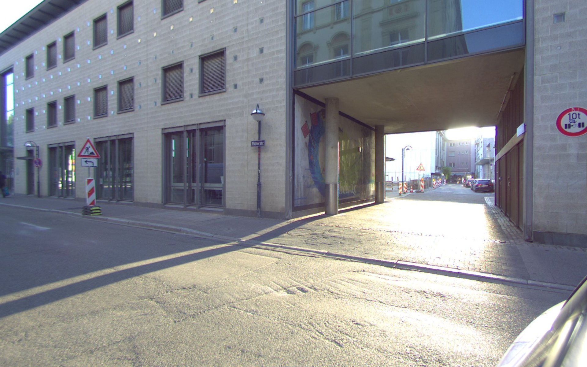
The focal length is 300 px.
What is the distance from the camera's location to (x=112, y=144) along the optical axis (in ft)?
51.9

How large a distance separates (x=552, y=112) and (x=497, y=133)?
468 inches

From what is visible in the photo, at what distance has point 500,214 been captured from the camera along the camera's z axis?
461 inches

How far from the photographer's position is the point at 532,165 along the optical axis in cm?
657

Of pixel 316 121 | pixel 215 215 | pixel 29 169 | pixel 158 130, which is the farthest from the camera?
pixel 29 169

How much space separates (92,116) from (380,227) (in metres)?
16.2

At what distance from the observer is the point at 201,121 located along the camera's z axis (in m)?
12.0

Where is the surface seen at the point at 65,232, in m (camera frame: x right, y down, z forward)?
(-6.02, 1.35, 8.15)

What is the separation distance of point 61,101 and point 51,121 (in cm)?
230

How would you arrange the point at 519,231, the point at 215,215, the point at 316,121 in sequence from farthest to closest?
the point at 316,121 > the point at 215,215 > the point at 519,231

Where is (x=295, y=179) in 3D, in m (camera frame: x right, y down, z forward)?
(0.20, -0.02, 10.17)

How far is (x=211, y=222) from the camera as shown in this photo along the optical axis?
930cm

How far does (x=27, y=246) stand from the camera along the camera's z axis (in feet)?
20.8

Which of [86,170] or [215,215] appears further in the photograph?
[86,170]

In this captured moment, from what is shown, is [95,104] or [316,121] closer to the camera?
[316,121]

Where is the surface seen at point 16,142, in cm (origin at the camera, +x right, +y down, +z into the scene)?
(-2046, -273, 2272)

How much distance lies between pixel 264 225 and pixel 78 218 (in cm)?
747

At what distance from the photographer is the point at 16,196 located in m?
21.2

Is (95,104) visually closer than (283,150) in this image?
No

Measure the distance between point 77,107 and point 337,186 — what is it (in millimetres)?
15928

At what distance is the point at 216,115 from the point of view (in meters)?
11.6

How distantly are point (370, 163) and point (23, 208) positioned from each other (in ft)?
58.4

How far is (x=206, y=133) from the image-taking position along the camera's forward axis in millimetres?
13960
